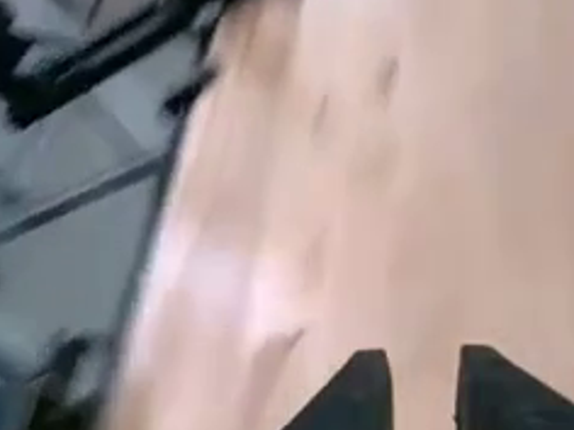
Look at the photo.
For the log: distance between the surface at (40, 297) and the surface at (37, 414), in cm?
227 cm
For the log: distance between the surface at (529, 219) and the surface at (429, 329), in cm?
7 cm
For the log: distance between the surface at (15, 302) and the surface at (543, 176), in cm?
254 cm
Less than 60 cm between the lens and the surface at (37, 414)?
Yep
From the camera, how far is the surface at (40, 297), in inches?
102 in
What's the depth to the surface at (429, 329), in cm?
35 cm
